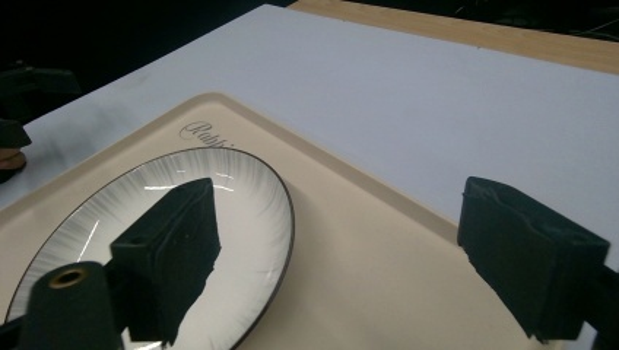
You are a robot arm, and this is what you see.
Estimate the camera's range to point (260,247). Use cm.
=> 22.1
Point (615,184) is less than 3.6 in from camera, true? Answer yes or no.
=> no
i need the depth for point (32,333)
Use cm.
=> 4.7
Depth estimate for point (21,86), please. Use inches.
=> 12.8
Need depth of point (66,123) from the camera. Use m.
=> 0.411
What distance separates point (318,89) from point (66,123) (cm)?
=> 33.4
